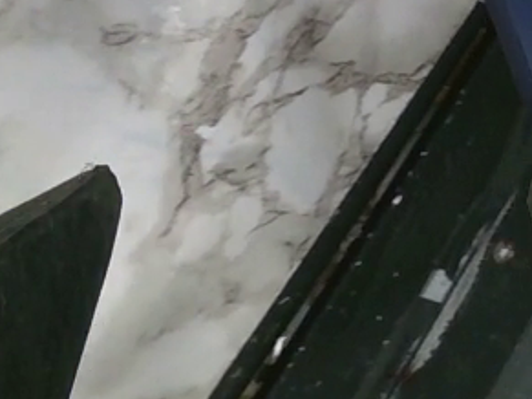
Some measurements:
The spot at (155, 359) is 0.0 centimeters above the work surface.
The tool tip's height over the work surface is 14.6 centimeters.
